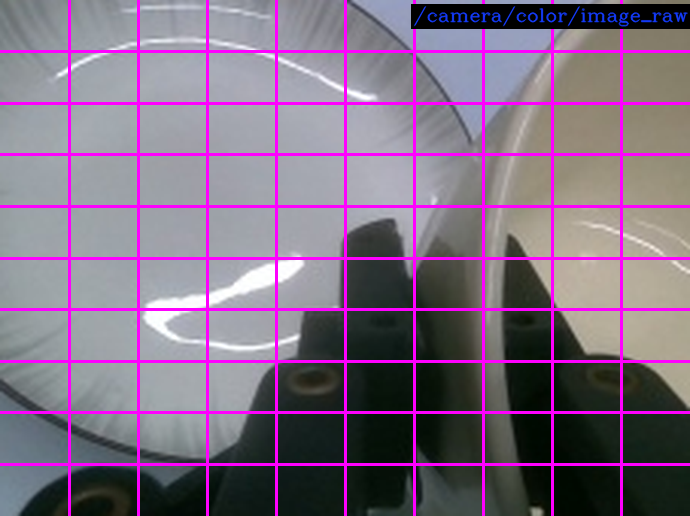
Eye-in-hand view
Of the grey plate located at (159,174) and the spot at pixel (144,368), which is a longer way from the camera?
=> grey plate located at (159,174)
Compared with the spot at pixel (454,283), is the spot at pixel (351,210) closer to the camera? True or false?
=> False
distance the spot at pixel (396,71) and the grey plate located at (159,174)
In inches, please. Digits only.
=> 3.8
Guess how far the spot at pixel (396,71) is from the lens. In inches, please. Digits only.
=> 9.8
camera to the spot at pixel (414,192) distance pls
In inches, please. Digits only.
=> 9.5
